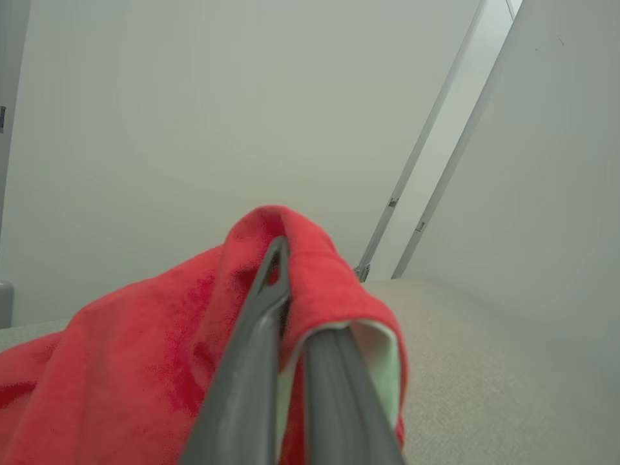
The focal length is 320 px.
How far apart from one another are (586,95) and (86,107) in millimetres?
1104

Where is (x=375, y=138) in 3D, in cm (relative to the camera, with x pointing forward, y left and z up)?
(91.5, -18.7, 27.0)

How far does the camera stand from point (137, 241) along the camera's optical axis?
1.887 feet

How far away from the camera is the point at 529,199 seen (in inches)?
35.67

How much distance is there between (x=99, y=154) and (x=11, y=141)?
0.10m

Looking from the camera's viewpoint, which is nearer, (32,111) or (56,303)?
(32,111)

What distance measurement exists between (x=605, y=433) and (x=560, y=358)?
224mm

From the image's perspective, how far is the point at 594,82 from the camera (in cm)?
79.2

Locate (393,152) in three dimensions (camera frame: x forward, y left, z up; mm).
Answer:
(1010, -262, 252)

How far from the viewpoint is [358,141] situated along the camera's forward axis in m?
0.87

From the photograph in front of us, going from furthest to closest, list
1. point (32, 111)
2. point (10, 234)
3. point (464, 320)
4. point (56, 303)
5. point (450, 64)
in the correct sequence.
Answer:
point (450, 64)
point (464, 320)
point (56, 303)
point (10, 234)
point (32, 111)

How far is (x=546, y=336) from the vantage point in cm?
86.9

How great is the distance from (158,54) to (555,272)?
1.04m

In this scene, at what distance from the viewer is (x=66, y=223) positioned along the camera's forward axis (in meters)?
0.48

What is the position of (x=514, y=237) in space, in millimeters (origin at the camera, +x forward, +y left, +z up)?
(935, -592, -14)

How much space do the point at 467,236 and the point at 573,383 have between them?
52.8 cm

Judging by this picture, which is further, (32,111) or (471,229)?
(471,229)

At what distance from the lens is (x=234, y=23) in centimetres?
50.7

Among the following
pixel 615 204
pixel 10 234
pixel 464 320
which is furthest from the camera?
pixel 615 204

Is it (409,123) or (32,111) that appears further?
(409,123)

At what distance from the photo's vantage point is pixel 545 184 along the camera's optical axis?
0.88 meters

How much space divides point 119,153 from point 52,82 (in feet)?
0.41

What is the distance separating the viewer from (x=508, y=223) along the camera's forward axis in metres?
0.95
